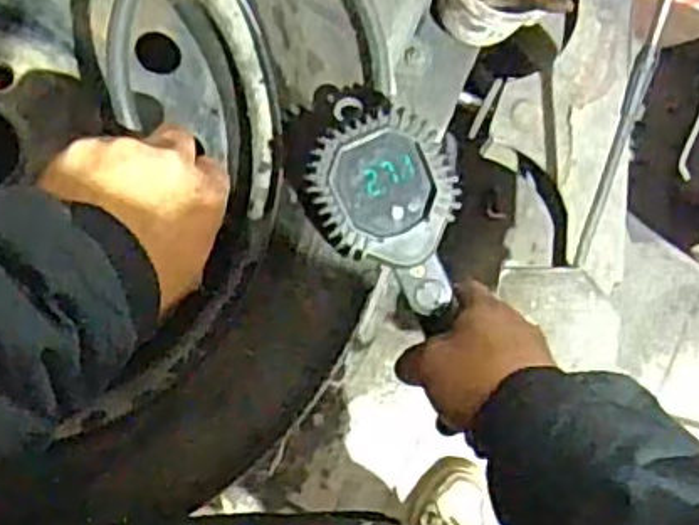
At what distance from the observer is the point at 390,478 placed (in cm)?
144.3

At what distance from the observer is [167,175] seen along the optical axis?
0.479 metres

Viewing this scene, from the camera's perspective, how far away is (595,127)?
120.1cm

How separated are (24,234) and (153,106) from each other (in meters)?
0.217

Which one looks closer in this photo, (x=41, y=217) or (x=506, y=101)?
(x=41, y=217)

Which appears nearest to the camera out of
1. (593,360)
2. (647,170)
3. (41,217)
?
(41,217)

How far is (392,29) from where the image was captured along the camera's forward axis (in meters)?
1.008

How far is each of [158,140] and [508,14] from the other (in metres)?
0.674

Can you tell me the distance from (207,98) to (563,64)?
712mm

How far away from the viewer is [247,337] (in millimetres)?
589

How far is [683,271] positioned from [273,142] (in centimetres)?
111.0

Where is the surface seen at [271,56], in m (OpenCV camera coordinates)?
(-0.049, -0.130, 0.599)

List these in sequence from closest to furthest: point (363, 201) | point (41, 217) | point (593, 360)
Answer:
point (41, 217) → point (363, 201) → point (593, 360)

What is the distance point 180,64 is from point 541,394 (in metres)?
0.310

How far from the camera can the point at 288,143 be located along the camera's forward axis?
0.600 m

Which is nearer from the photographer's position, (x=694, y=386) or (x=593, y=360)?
(x=593, y=360)

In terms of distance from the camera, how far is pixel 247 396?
1.903 ft

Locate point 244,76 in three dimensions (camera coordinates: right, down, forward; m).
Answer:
(-0.068, -0.120, 0.613)

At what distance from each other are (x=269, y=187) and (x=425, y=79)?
0.627 metres

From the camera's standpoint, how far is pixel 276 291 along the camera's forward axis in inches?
23.34

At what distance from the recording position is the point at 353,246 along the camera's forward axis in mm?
552

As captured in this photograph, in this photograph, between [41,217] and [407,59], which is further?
[407,59]

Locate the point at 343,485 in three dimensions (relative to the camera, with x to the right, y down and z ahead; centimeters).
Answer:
(-0.9, 34.5, 143.3)
